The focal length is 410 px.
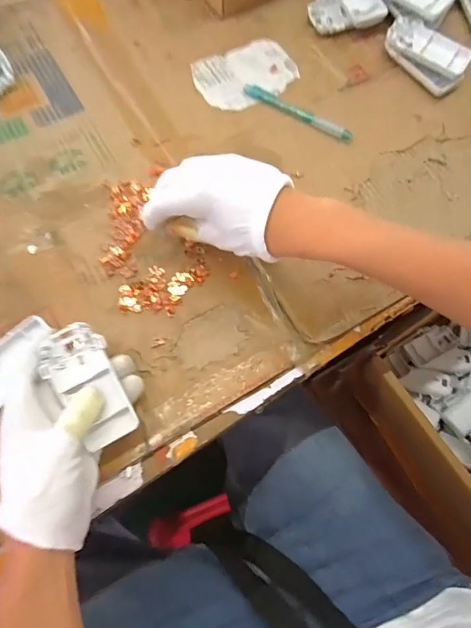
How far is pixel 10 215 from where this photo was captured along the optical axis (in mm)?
393

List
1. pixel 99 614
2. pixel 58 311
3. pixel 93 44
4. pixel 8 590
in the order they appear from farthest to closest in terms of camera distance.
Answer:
pixel 93 44 → pixel 99 614 → pixel 58 311 → pixel 8 590

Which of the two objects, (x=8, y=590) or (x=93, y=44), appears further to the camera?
(x=93, y=44)

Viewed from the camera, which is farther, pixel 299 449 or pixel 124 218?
pixel 299 449

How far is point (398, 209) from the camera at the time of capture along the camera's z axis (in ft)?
1.38

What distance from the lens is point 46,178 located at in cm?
40.7

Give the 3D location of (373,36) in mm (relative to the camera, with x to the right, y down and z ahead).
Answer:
(165, -333, 489)

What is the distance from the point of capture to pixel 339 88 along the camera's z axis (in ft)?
1.53

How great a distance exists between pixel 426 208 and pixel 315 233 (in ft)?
0.63

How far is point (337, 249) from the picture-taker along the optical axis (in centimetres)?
30.2

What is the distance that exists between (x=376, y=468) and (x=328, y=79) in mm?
580

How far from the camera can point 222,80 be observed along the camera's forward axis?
0.46 meters

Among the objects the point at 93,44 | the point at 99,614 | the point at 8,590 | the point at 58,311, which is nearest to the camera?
the point at 8,590

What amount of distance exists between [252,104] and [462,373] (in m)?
0.53

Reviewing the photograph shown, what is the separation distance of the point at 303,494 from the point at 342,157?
36.8 cm

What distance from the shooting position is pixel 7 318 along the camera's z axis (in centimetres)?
37.1

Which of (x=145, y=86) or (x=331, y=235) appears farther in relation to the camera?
(x=145, y=86)

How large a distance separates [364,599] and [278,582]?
8.5 cm

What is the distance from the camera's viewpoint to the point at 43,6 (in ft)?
1.59

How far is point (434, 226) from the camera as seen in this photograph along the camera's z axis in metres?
0.42

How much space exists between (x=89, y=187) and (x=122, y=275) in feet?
0.33

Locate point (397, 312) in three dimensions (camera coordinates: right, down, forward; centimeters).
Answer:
(15.5, -0.2, 39.4)

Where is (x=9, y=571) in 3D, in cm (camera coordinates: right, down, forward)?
(-14.1, 16.1, 26.2)
